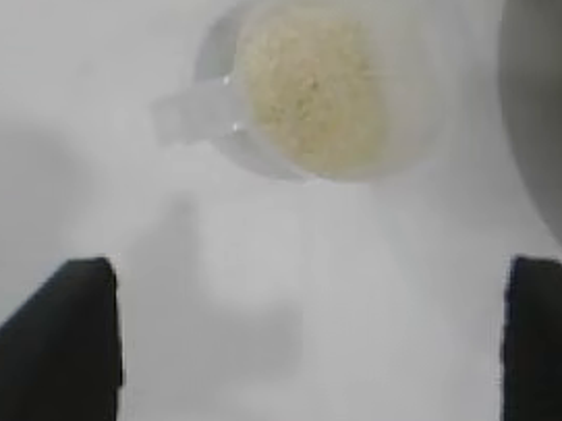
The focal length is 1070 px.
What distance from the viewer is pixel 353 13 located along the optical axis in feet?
1.265

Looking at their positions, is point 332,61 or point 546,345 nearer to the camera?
point 546,345

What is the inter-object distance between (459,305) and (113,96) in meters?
0.144

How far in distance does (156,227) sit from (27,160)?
4.9 cm

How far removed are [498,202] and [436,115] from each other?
39 mm

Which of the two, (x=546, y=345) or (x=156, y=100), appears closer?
(x=546, y=345)

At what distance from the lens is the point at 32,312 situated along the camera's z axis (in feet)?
0.354

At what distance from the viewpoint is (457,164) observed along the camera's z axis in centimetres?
39.0

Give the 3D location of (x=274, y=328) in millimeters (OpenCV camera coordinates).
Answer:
(-2, 41, 380)

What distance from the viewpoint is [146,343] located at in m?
0.374

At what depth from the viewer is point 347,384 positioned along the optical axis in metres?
0.383

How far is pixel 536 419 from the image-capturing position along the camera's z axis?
11.2 centimetres

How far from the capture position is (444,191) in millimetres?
389

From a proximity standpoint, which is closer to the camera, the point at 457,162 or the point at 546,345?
the point at 546,345

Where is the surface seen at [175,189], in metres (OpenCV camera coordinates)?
(-0.037, -0.007, 0.376)

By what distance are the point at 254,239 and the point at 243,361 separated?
42 mm

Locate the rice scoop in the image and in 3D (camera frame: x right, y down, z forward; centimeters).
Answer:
[316,71], at (1.3, -5.0, 38.3)

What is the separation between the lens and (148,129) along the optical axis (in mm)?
375
